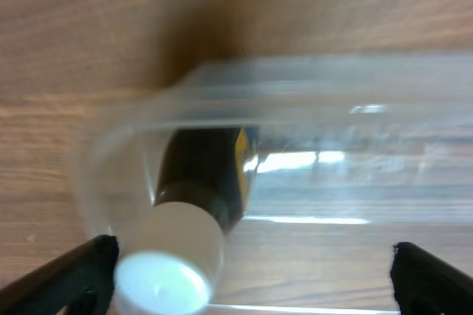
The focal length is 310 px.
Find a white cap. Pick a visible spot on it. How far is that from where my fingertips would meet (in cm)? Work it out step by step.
Where the fingertips would meet: at (251, 253), depth ~ 9.5 cm
White cap: at (168, 267), depth ~ 8.3 cm
Forward = object depth - fingertip depth = 8.3 - 9.5 = -1.2 cm
Right of the fingertips ~ -2.2 cm
Down from the fingertips ~ 0.0 cm
Distance = sqrt(forward**2 + right**2 + down**2) = sqrt((-1.2)**2 + (-2.2)**2 + 0.0**2) = 2.5 cm
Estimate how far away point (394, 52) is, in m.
0.17
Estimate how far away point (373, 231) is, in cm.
22.2
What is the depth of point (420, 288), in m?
0.08
